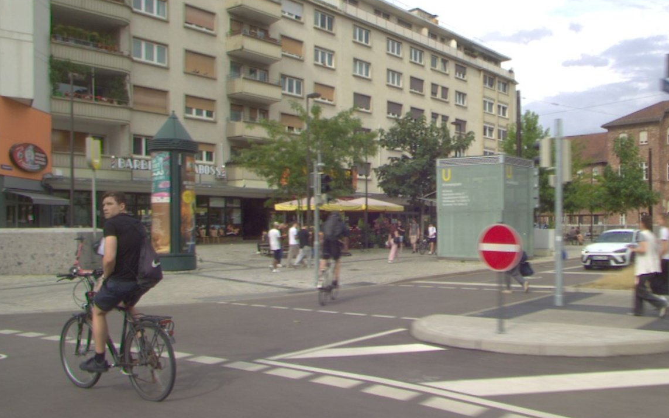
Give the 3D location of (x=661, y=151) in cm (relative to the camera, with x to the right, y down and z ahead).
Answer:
(4400, -753, 7264)

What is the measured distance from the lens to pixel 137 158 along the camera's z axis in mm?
35520

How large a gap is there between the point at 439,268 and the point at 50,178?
2063cm

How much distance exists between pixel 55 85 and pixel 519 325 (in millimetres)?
30396

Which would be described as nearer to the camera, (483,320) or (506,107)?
(483,320)

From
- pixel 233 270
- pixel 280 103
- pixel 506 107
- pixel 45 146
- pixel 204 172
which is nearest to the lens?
pixel 233 270

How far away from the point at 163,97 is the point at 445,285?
26397mm

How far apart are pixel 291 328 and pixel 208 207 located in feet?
114

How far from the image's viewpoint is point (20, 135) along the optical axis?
2887cm

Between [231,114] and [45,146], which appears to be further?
[231,114]

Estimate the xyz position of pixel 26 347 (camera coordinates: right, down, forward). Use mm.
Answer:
(-4180, 1835, 8468)

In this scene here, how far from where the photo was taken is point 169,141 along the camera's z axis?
2072cm

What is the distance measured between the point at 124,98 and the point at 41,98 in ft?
14.6

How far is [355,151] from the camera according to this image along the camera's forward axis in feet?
93.0

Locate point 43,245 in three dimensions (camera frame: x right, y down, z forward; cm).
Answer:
(-936, 115, 2011)

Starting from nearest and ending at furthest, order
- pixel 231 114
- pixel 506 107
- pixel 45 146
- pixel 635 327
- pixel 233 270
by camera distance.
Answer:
pixel 635 327 < pixel 233 270 < pixel 45 146 < pixel 231 114 < pixel 506 107

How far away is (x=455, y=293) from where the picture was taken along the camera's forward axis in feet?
45.0

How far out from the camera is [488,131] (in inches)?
2489

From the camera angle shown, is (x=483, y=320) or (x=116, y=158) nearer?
(x=483, y=320)

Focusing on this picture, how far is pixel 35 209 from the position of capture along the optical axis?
101ft

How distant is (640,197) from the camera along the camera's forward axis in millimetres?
42601

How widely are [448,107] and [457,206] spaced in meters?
35.1

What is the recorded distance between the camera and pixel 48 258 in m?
20.1
